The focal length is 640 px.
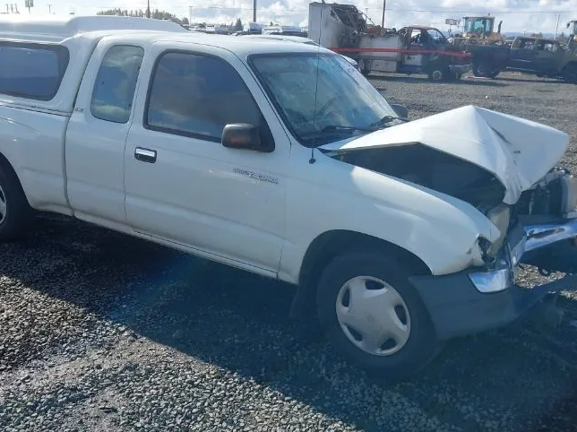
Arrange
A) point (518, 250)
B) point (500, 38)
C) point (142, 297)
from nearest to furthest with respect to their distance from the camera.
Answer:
1. point (518, 250)
2. point (142, 297)
3. point (500, 38)

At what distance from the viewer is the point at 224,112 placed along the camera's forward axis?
426 cm

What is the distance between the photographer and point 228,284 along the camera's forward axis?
5040mm

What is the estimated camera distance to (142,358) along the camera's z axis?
155 inches

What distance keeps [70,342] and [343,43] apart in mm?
27367

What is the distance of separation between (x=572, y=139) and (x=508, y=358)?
9814mm

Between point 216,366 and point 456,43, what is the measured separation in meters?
30.3

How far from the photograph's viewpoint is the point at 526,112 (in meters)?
17.2

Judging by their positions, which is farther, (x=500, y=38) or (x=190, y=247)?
(x=500, y=38)

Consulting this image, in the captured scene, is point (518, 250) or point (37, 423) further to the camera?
point (518, 250)

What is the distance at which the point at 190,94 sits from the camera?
4423mm

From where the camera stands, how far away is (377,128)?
4550 millimetres

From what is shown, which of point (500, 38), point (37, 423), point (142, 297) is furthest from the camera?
point (500, 38)

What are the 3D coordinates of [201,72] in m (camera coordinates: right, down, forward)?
(-0.60, -0.99, 4.41)

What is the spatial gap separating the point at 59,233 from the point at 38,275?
1.04 m

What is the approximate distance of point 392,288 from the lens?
362cm

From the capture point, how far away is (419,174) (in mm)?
4078

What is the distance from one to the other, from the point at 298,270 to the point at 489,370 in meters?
1.29

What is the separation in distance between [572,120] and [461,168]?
1307cm

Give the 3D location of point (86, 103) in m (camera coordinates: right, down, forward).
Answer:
(-1.55, -0.86, 4.87)

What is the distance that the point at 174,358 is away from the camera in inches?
156

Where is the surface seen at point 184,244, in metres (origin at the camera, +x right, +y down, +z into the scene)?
(-0.74, 0.20, 4.54)

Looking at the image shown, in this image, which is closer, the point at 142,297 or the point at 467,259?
the point at 467,259
